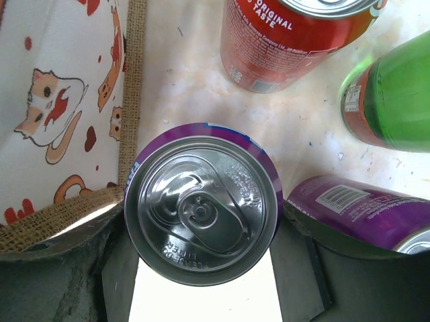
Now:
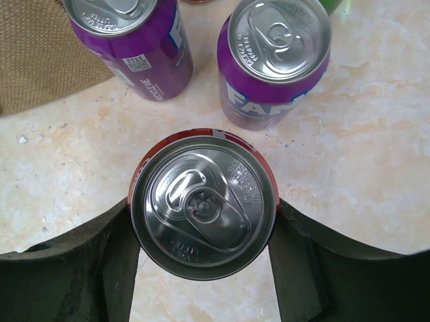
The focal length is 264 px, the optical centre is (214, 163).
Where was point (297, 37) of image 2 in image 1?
out of view
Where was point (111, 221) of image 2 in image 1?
on the gripper
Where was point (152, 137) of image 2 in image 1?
hidden
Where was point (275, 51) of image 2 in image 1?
out of view
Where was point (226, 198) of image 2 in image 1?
moved
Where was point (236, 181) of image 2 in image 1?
moved
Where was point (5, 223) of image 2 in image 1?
out of view
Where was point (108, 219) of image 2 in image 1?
on the gripper
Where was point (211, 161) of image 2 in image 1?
moved
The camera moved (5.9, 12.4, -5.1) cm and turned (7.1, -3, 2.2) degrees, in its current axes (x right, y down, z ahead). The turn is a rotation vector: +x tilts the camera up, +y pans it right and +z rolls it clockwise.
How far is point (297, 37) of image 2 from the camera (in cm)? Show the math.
Match in image 1: out of view, so can't triangulate
Depth ≈ 13.6 cm
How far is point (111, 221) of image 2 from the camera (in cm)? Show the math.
Match in image 1: it moves with the camera, so can't triangulate
Depth ≈ 9.8 cm
